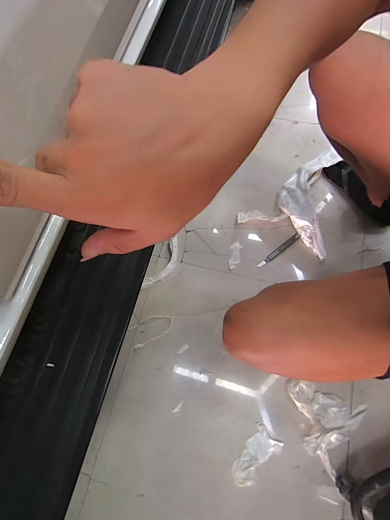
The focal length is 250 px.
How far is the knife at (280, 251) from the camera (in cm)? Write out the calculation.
Edge pixels: (258, 267), (299, 234)
True span across the line of sight: about 16.0 cm
Span in pixels = sqrt((299 - 258)^2 + (267 - 234)^2) = 53 px
Depth = focal length * true span / span in pixels = 250 * 16.0 / 53 = 75.5 cm
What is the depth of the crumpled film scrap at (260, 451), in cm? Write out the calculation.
Edge pixels: (271, 432), (237, 486)
True span across the line of sight: about 15.8 cm
Span in pixels = sqrt((271 - 237)^2 + (486 - 432)^2) = 64 px
Depth = focal length * true span / span in pixels = 250 * 15.8 / 64 = 61.7 cm
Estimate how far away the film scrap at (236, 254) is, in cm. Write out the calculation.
Edge pixels: (237, 241), (233, 269)
True span across the line of sight: about 8.7 cm
Span in pixels = sqrt((237 - 233)^2 + (269 - 241)^2) = 28 px
Depth = focal length * true span / span in pixels = 250 * 8.7 / 28 = 77.7 cm
